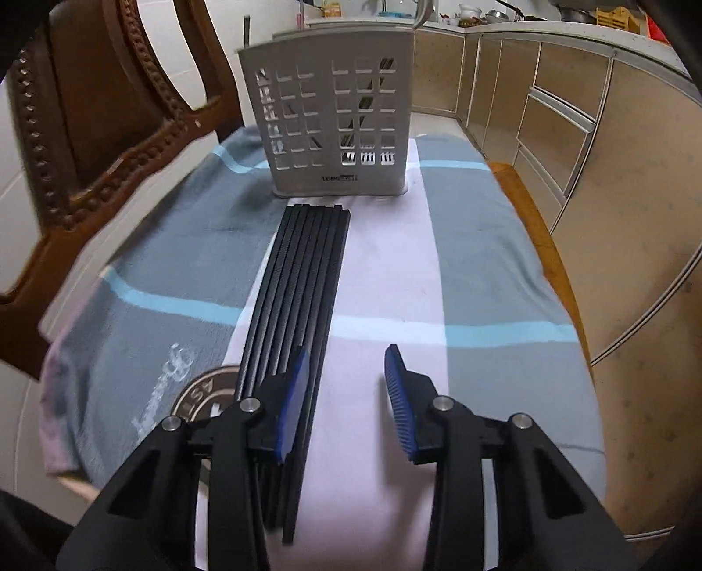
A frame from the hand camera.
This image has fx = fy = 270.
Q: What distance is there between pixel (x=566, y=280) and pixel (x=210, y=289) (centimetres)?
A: About 29.5 cm.
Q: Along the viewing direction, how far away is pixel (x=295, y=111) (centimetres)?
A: About 18.8 cm.
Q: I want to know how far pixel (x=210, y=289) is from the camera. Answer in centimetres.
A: About 18.7 cm.
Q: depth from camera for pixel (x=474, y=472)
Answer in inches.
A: About 1.9 in.
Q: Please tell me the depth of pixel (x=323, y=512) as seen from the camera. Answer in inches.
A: About 3.7 in.
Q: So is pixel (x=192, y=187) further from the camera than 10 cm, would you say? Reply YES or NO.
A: YES.
